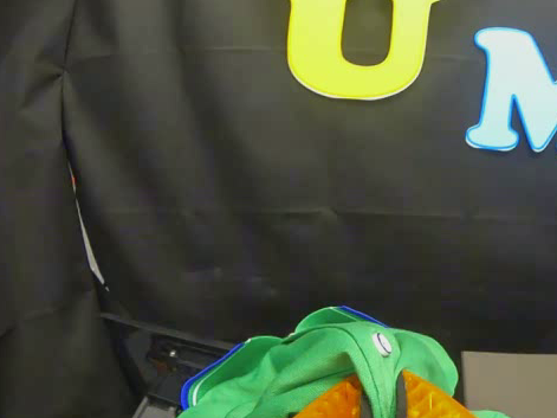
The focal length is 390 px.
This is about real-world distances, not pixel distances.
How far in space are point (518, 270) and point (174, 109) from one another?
88.4 centimetres

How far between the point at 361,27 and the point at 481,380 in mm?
721

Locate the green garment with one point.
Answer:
(308, 374)

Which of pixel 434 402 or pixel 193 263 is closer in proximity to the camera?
pixel 434 402

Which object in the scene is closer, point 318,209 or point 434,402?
point 434,402

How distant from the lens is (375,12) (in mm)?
665

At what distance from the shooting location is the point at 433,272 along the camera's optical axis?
0.84 m

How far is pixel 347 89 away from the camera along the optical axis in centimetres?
73.8

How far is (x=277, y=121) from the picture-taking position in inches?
30.66

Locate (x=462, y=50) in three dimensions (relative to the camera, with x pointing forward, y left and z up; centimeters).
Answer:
(65.5, -34.8, 37.4)

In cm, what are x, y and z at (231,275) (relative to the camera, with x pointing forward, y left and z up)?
(91.4, 11.8, -17.8)

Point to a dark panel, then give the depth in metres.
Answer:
[166,353], 0.462 metres

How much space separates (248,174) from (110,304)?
523 mm

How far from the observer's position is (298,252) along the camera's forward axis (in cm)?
89.0

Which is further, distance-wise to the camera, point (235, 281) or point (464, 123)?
point (235, 281)

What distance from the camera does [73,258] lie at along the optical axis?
804mm

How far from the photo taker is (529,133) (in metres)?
0.68

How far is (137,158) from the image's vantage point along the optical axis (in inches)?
31.45

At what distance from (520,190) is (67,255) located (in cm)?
102.6
